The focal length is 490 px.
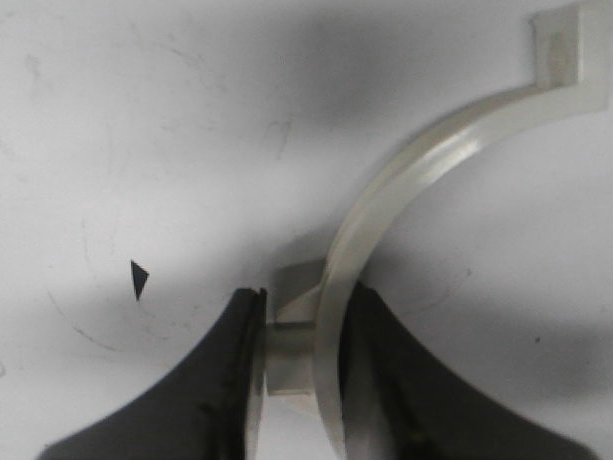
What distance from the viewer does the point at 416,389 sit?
0.254 feet

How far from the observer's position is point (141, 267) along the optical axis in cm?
13.3

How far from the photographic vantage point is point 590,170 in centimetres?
11.8

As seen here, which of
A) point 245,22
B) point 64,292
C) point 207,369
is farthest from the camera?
point 64,292

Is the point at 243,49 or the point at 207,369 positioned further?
the point at 243,49

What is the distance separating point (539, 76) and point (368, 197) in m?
0.048

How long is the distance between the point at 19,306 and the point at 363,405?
0.102 m

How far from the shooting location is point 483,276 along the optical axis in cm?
12.6

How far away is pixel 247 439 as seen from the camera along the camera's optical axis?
0.089 meters

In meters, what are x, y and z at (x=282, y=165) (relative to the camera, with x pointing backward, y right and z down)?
(-0.123, -0.006, -0.016)

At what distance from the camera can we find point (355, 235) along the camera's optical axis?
116 millimetres

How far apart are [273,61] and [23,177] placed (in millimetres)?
73

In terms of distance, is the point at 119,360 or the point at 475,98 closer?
the point at 475,98

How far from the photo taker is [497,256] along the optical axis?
0.410 feet

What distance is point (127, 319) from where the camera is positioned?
0.138m

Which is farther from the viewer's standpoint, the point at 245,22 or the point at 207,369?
the point at 245,22

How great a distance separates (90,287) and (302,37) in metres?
0.087

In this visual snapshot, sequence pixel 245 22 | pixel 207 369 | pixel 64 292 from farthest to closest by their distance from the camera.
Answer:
pixel 64 292 → pixel 245 22 → pixel 207 369

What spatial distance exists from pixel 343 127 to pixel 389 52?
20 mm

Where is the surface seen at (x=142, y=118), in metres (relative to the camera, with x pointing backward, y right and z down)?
(-0.123, -0.041, -0.028)

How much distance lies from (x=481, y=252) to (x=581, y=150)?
0.033 m

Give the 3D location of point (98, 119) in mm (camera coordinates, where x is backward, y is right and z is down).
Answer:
(-123, -53, -28)

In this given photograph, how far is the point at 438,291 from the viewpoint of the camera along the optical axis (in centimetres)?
12.8
